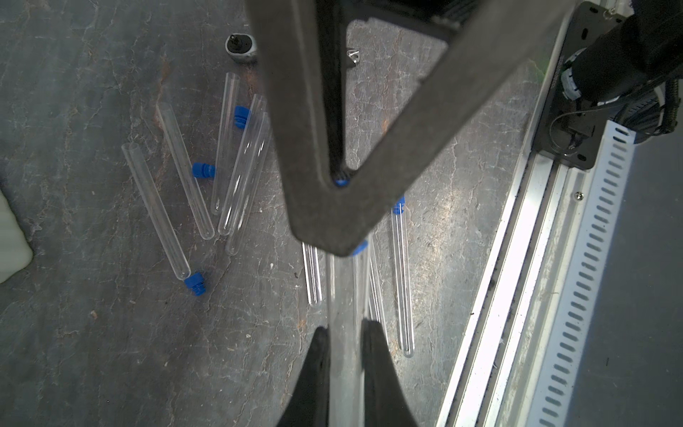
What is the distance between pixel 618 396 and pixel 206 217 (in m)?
0.48

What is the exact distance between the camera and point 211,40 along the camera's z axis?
0.934ft

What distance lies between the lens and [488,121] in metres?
0.29

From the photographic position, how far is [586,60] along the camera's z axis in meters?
0.26

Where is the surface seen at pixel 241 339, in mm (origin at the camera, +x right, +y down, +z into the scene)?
(-108, 128, 248)

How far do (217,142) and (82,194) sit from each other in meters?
0.15

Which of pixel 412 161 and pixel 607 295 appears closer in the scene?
pixel 412 161

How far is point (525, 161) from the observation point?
283 mm

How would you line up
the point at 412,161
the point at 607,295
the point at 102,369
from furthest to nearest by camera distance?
1. the point at 607,295
2. the point at 102,369
3. the point at 412,161

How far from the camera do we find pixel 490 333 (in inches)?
10.19

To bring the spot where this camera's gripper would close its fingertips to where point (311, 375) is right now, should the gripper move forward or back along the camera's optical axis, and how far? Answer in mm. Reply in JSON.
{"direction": "back", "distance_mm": 26}

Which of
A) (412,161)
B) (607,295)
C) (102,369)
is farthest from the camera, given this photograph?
(607,295)

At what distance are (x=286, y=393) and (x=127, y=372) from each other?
16.2 cm

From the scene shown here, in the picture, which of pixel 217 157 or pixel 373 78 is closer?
pixel 217 157

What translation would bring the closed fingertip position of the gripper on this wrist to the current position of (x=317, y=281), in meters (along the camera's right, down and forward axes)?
(-0.029, 0.024, 0.161)

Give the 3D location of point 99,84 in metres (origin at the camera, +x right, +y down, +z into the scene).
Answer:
(-0.283, -0.133, 0.274)

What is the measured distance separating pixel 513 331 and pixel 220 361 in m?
0.31

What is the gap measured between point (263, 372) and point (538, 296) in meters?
0.31

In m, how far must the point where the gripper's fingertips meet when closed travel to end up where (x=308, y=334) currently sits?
0.18

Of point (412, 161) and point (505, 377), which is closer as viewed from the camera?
point (412, 161)

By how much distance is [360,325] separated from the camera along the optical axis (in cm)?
9.2

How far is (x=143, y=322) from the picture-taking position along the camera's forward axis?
247 millimetres

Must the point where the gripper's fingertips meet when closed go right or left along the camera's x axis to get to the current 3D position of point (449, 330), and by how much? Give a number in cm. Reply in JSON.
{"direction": "right", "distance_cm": 11.2}

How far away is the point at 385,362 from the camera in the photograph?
7.4 centimetres

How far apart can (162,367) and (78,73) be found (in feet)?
1.06

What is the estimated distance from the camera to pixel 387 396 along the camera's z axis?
63 millimetres

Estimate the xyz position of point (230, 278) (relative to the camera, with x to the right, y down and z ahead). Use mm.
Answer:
(-122, 71, 255)
